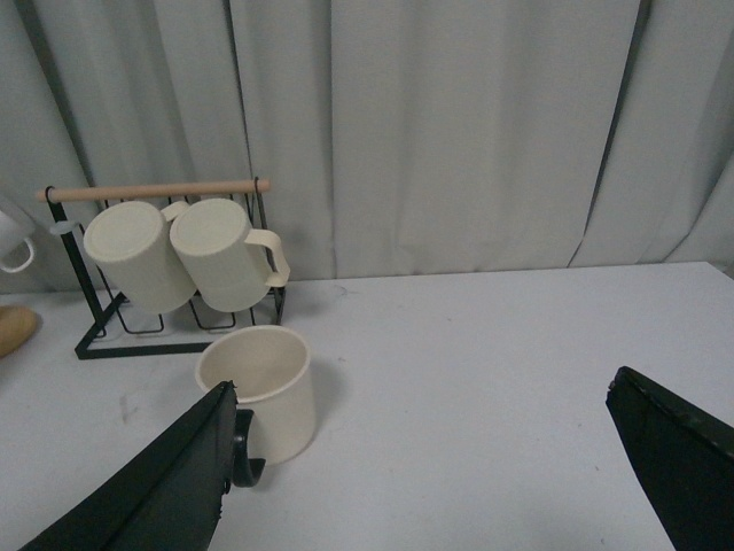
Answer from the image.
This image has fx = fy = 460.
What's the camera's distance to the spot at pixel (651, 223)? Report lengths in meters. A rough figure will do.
approximately 0.62 meters
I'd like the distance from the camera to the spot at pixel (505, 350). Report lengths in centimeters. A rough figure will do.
approximately 52 centimeters
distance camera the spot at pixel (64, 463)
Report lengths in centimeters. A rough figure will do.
approximately 39 centimeters
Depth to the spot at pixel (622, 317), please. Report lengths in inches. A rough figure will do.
approximately 22 inches
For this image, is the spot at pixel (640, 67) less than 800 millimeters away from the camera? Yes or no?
yes
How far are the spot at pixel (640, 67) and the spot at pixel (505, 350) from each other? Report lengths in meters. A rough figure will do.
approximately 0.34 meters
